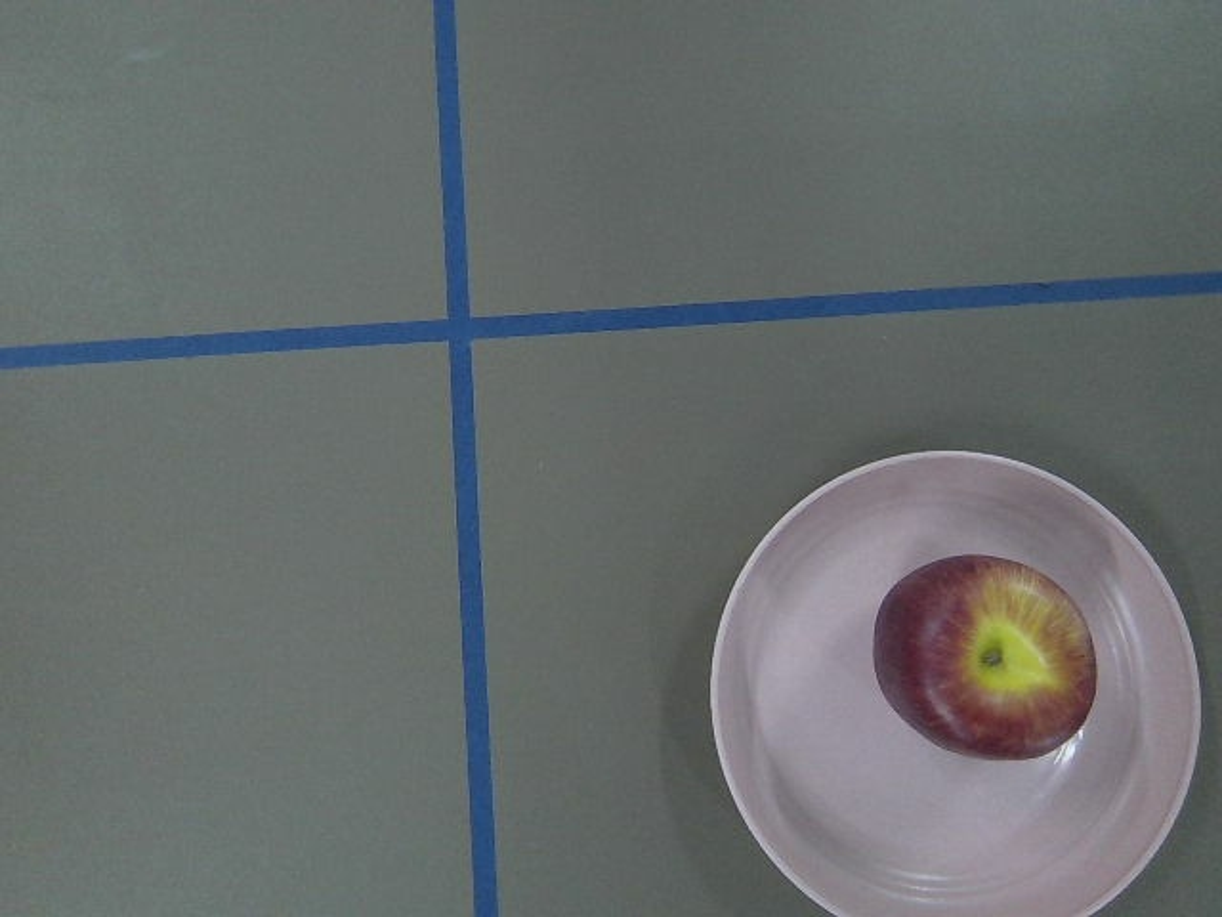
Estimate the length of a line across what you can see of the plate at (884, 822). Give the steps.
Real span ≈ 20.2 cm
Opposite edges: (711, 683), (1198, 683)
Span in the image = 1198 - 711 = 487 px
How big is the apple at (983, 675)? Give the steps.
Real span ≈ 7.2 cm
Opposite edges: (978, 755), (991, 556)
Span in the image = √((991 - 978)² + (755 - 556)²) = 199 px
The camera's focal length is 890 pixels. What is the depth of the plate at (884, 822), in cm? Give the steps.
Depth = focal length × real span / span in the image = 890 × 20.2 / 487 = 36.9 cm
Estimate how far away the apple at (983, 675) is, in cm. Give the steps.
Depth = focal length × real span / span in the image = 890 × 7.2 / 199 = 32.2 cm
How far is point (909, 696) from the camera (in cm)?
32.6
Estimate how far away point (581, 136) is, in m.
0.416
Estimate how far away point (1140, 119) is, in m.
0.415
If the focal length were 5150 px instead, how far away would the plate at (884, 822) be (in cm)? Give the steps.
Depth = focal length × real span / span in the image = 5150 × 20.2 / 487 = 213.6 cm
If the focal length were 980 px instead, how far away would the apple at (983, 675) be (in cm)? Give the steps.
Depth = focal length × real span / span in the image = 980 × 7.2 / 199 = 35.5 cm
